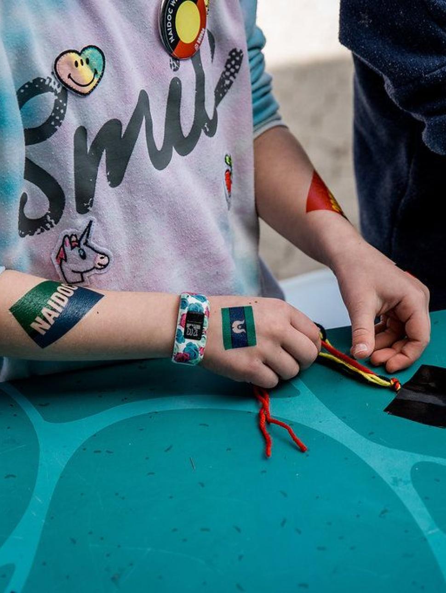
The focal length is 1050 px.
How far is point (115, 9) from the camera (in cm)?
75.8
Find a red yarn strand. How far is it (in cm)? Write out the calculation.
Pixel: (271, 420)
Opposite edges: (254, 386), (302, 452)
Span in pixels = √((302 - 254)² + (452 - 386)²) = 82 px
Real span ≈ 5.5 cm
Distance = focal length × real span / span in pixels = 1050 × 5.5 / 82 = 70.4 cm
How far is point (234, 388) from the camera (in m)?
0.74
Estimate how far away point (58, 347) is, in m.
0.73
